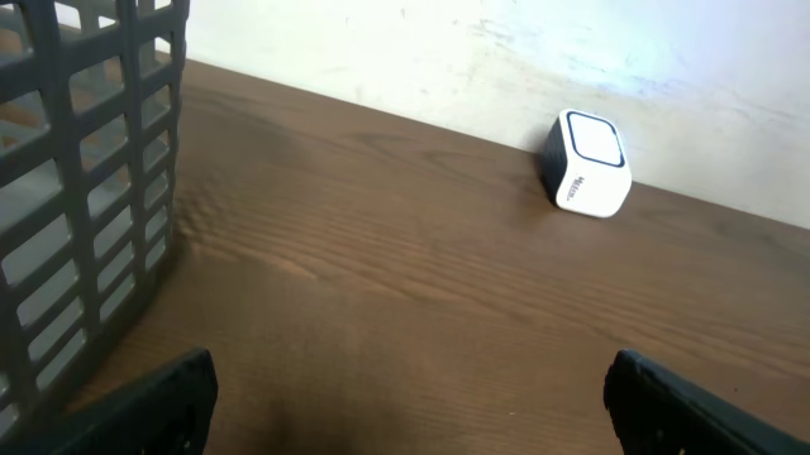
how far in front of the tool tip is the basket at pixel (x=91, y=51), along the approach
(1) 66 mm (2) 129 mm (3) 251 mm
1
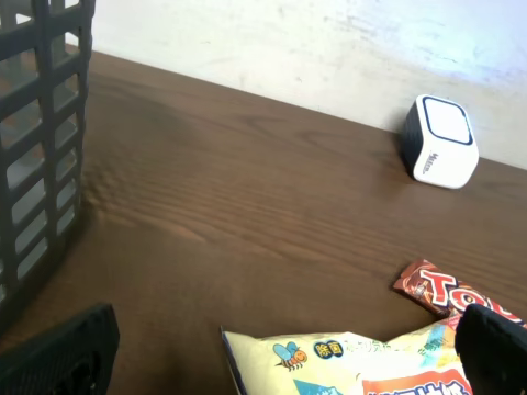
how far in front of the tool tip is the basket at pixel (x=10, y=44), along the approach
(1) 47 mm (2) 66 mm
2
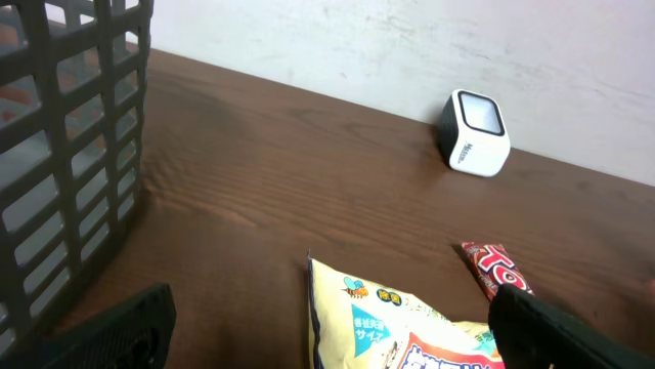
how far in front of the tool tip is the packet at pixel (x=496, y=272), along the approach
(1) 90 mm (2) 181 mm
2
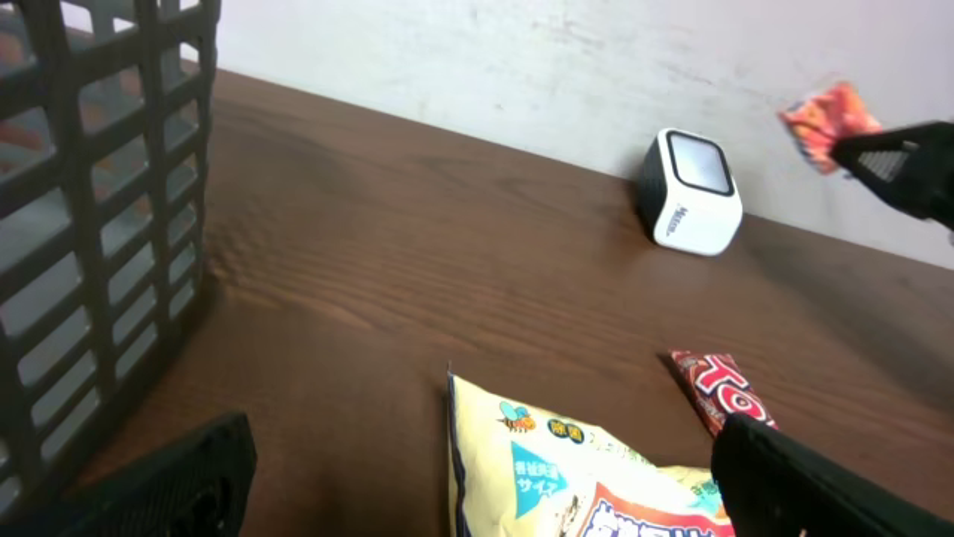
how far in front of the tool tip is the snack bag at pixel (x=552, y=479), along the approach
(1) 47 mm (2) 70 mm (3) 31 mm
2
